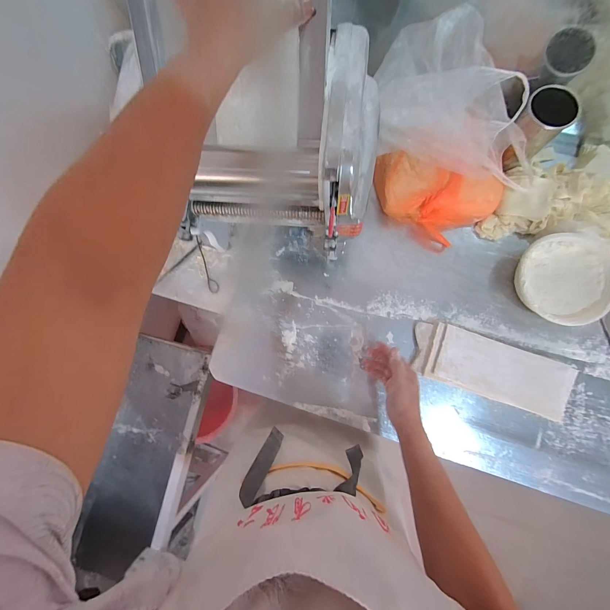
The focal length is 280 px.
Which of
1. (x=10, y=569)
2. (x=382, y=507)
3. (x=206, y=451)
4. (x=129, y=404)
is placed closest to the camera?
(x=10, y=569)

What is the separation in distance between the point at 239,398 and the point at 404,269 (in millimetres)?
982

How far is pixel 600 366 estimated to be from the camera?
0.638m

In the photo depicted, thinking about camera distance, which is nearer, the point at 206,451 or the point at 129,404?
the point at 129,404

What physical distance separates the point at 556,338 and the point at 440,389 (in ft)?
0.971

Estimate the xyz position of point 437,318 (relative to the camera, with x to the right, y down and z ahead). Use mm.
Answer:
(316, 33, 671)

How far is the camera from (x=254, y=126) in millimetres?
397

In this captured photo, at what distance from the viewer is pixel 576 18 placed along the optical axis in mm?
608

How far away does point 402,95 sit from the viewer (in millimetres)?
523

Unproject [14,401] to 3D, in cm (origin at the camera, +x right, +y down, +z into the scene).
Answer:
(-14.4, 4.8, 13.9)

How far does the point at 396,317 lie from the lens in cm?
67.3

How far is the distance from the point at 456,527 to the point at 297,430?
1.283ft

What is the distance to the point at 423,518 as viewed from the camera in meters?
0.428

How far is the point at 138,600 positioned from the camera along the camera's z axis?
7.91 inches

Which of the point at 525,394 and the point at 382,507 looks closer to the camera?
the point at 382,507

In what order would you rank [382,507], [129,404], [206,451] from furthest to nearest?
[206,451] → [129,404] → [382,507]

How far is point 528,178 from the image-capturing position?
2.030 feet

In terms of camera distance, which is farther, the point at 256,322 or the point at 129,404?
the point at 129,404

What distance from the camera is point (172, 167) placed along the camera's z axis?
0.240 meters

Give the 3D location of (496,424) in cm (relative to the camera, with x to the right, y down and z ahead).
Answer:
(43.1, 27.0, 63.4)

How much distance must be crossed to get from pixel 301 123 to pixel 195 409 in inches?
33.34

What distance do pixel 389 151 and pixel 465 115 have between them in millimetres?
154

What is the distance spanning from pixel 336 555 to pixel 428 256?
2.080ft
